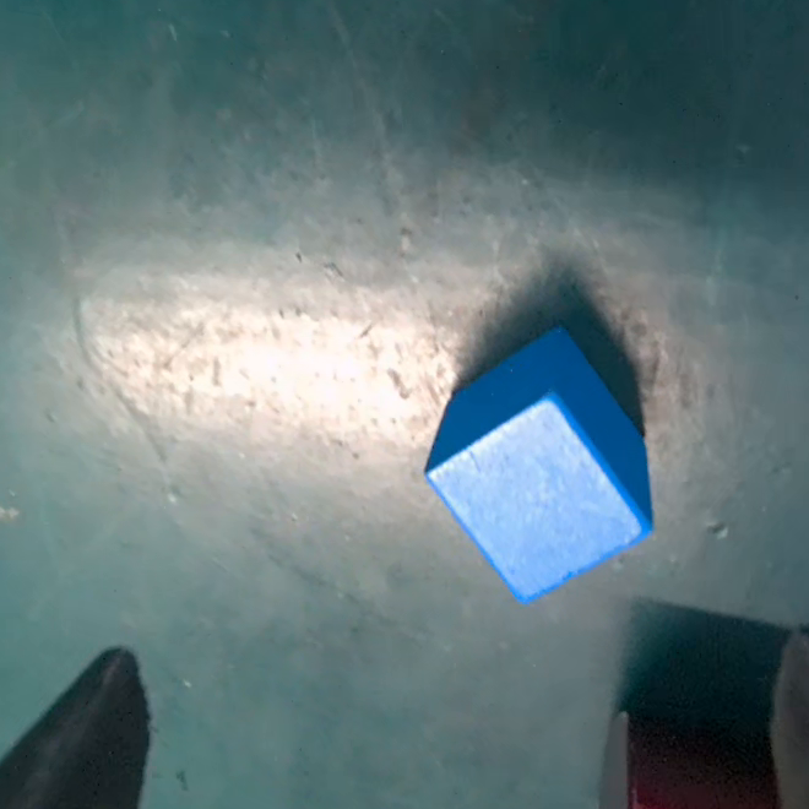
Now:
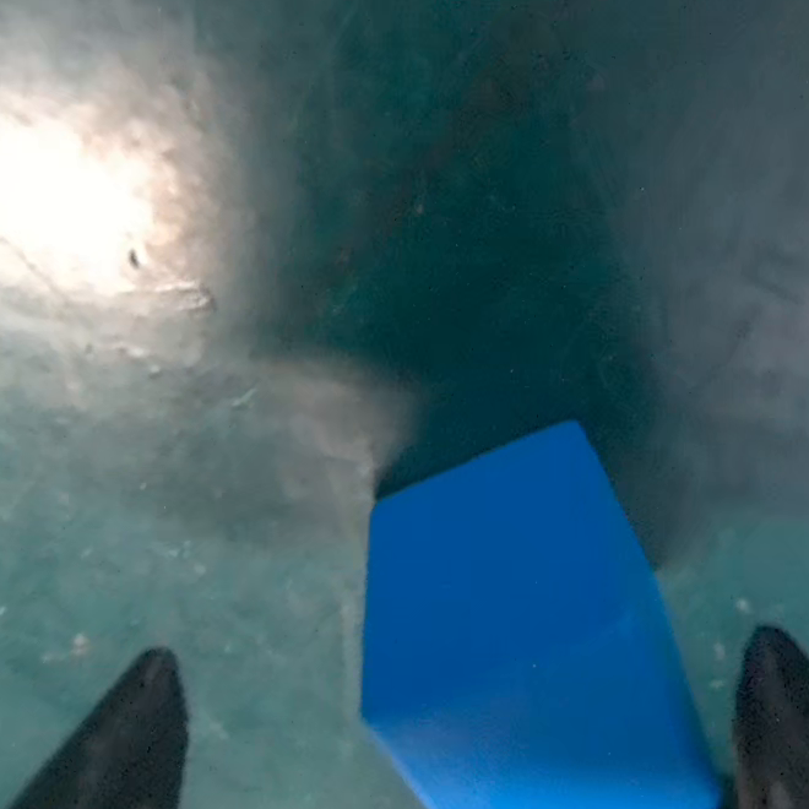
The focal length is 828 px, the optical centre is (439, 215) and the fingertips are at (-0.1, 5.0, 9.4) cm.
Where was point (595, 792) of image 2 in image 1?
[574, 522]
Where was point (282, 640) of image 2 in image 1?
[412, 509]
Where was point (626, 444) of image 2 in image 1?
[601, 337]
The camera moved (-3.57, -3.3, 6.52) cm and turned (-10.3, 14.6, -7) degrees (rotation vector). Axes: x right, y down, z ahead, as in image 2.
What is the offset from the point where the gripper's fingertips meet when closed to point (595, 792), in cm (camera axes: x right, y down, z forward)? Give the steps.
Same point in image 1: (574, 522)
Lens distortion: small
Corrected for the turn = (574, 522) rotated by (10.3, -14.6, 7) degrees = (333, 361)
Parallax in y = 361 - 792 = -431 px
Pixels from centre = 361 - 215 = 146 px
Depth = (focal length * move down - pixels from centre * move ahead) / parallax = (828 * (-3.3) - 146 * 6.52) / (-431) = (-2732.4 - 951.92) / (-431) = -3684.32 / (-431) = 8.5 cm
Right of the camera: about 1.6 cm
Down from the camera: about 5.6 cm
From the fingertips = (right, down, depth) - fingertips = (1.6, 5.6, 8.5) - (-0.1, 5.0, 9.4) = (1.7, 0.6, -0.9) cm
Is that point where the fingertips would close? yes
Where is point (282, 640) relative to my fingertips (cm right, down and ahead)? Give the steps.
Same point in image 1: (412, 509)
Lens distortion: small
Corrected for the turn = (412, 509) rotated by (10.3, -14.6, 7) degrees = (173, 341)
Parallax in y = 341 - 640 = -299 px
Pixels from centre = 341 - 215 = 126 px
Depth = (focal length * move down - pixels from centre * move ahead) / parallax = (828 * (-3.3) - 126 * 6.52) / (-299) = (-2732.4 - 821.52) / (-299) = -3553.92 / (-299) = 11.9 cm
Right of the camera: about -2.3 cm
Down from the camera: about 5.7 cm
From the fingertips = (right, down, depth) - fingertips = (-2.3, 5.7, 11.9) - (-0.1, 5.0, 9.4) = (-2.2, 0.7, 2.5) cm
Is that point where the fingertips would close? no
